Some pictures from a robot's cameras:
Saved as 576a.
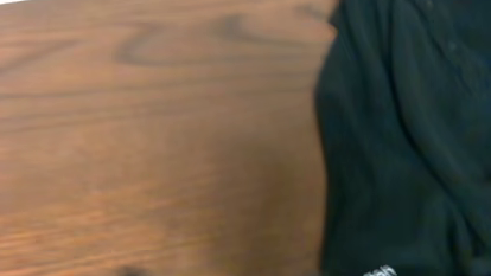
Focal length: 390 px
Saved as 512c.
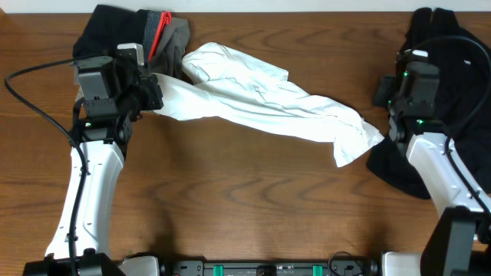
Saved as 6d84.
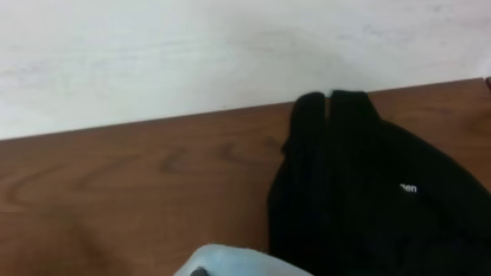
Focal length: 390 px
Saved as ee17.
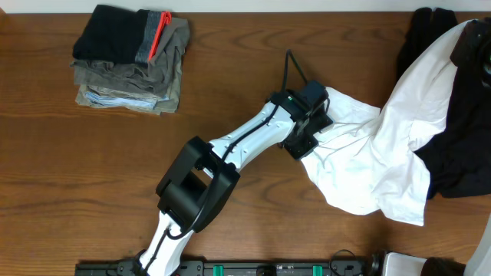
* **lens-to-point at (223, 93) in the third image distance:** 615 millimetres
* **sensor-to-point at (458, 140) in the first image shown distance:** 271 millimetres
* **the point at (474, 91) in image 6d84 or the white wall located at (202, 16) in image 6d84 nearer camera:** the white wall located at (202, 16) in image 6d84
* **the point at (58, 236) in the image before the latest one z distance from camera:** 527 millimetres
